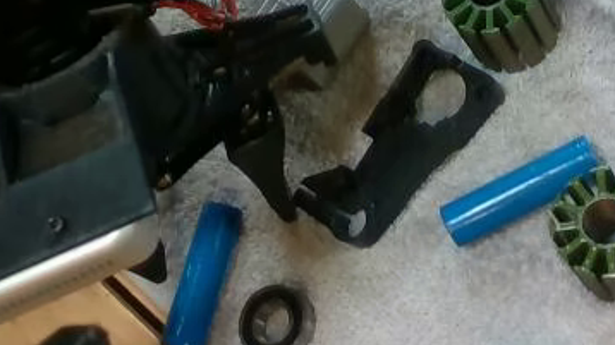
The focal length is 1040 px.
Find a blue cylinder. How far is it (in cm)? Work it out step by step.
Pixel: (529, 187)
Endpoints: (446, 229), (595, 154)
Span in pixels = √((595 − 446)² + (229 − 154)²) = 167 px
True span ≈ 6.3 cm
Depth = focal length × true span / span in pixels = 1040 × 6.3 / 167 = 39.2 cm
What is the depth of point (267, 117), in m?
0.384
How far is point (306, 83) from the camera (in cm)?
47.4
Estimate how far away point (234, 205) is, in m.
0.466
